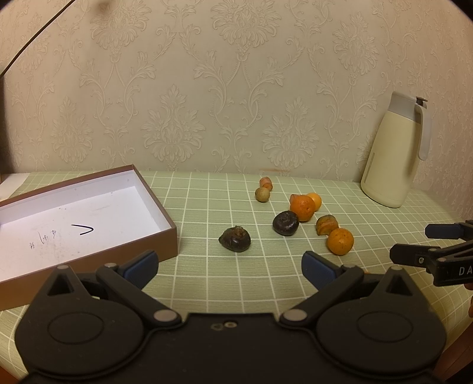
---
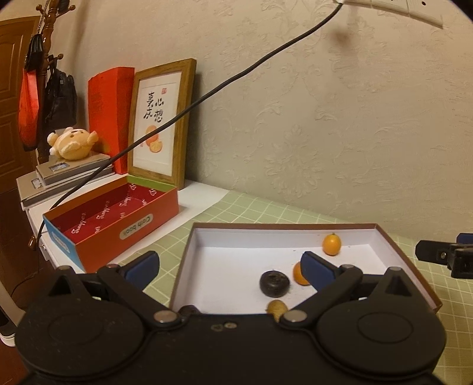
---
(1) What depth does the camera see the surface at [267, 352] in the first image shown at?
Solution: 1.8 inches
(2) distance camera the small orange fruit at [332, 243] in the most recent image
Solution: 12.7 inches
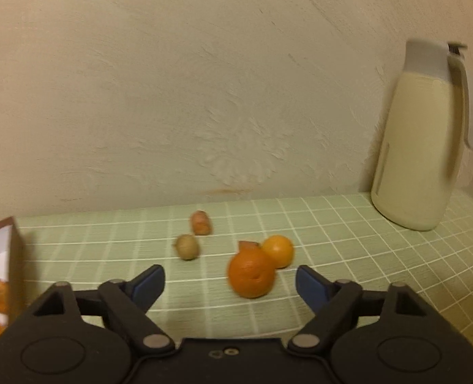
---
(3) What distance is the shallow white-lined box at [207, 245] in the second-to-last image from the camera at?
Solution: 13.9 inches
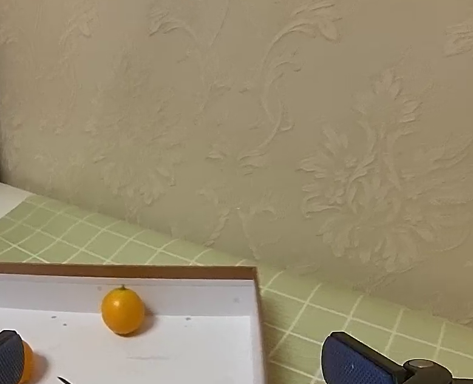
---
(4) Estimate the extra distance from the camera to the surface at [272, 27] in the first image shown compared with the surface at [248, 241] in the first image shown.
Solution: 2.4 inches
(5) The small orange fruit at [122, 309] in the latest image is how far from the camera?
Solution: 12.2 inches
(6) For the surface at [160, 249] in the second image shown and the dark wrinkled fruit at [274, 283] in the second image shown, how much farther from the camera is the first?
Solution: 3.4 inches
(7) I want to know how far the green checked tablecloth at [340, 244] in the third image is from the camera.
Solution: 11.1 inches
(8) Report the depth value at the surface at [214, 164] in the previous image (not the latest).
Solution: 14.2 inches
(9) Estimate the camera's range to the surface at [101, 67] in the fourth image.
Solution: 18.2 inches
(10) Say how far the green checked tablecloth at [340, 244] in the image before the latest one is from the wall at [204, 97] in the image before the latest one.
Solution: 9.9 inches
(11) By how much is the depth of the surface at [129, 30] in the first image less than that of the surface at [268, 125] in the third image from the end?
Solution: 6.6 inches
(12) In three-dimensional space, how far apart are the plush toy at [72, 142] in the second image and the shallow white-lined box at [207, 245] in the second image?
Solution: 23.7 inches
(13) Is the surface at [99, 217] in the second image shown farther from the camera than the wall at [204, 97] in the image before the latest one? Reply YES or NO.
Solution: YES
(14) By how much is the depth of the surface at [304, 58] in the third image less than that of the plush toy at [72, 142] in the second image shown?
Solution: 10.4 inches
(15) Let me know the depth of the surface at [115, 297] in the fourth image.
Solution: 12.4 inches
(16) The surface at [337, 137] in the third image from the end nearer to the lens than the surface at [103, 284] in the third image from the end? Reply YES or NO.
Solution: NO
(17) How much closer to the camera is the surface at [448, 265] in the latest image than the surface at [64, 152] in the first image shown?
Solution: 3.3 inches
